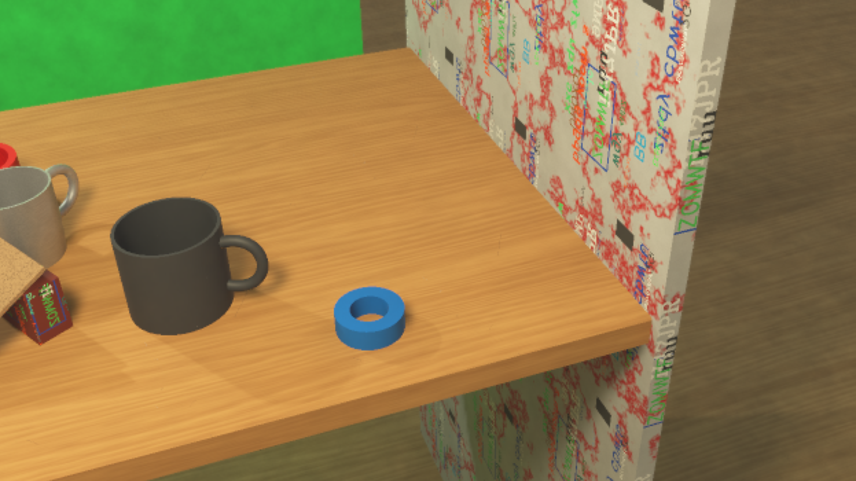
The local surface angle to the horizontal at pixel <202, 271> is 90 deg.
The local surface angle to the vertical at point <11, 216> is 0 deg.
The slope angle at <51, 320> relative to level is 90 deg.
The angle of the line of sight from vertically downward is 55 deg.
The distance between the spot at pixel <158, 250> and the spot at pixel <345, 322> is 0.192 m.
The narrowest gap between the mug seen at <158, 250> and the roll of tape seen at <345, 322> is 0.064 m.
